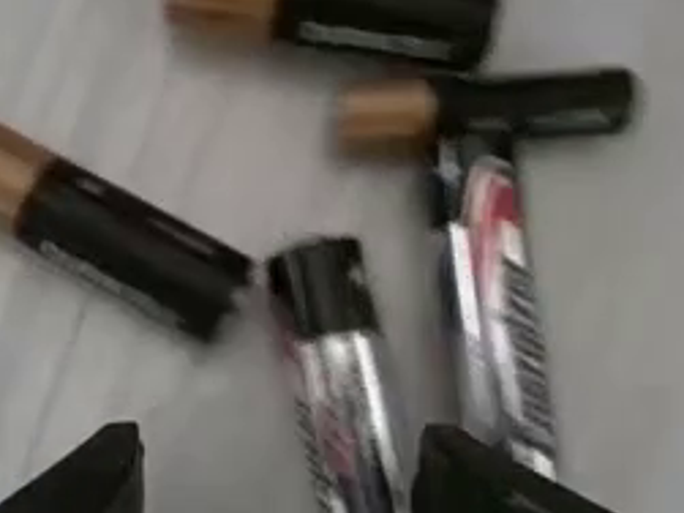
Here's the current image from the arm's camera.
Query: Next, the distance between point (x=42, y=135) and point (x=303, y=375). Measure in cm.
Result: The distance from point (x=42, y=135) to point (x=303, y=375) is 5.3 cm.
Query: Next, the distance between point (x=630, y=167) and point (x=173, y=192). Measure in cm.
Result: The distance from point (x=630, y=167) to point (x=173, y=192) is 6.8 cm.
Query: Next, the distance between point (x=164, y=356) and point (x=167, y=309). Measure in cm.
Result: The distance from point (x=164, y=356) to point (x=167, y=309) is 1.0 cm.
Query: When you look at this picture and think about how far things are from the camera, which would you say is nearer, point (x=630, y=167) or point (x=167, y=309)?
Result: For point (x=630, y=167) versus point (x=167, y=309), closer to the camera is point (x=167, y=309).
Query: What distance is point (x=208, y=473) from the camera at? Measure in cm.
Result: In camera coordinates, point (x=208, y=473) has a depth of 12.1 cm.
